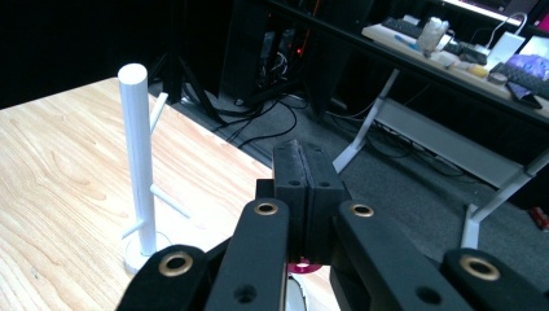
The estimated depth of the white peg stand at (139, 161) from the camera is 25.3 cm.
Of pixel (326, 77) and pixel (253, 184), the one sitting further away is pixel (326, 77).
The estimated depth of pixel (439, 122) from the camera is 141.9 cm.
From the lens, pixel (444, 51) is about 105.4 cm away.
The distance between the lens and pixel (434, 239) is 133.9 cm.
